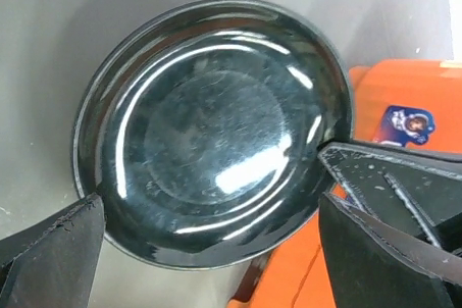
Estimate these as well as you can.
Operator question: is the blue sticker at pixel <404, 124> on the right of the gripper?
yes
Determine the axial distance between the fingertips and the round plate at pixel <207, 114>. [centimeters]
Roughly 6.7 centimeters.
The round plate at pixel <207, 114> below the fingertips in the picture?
No.
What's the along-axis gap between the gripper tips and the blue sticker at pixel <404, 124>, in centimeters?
15.1 centimeters from the fingertips.
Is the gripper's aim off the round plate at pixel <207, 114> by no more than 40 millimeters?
yes
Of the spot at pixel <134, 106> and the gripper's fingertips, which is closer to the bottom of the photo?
The gripper's fingertips are closer to the bottom edge than the spot at pixel <134, 106>.
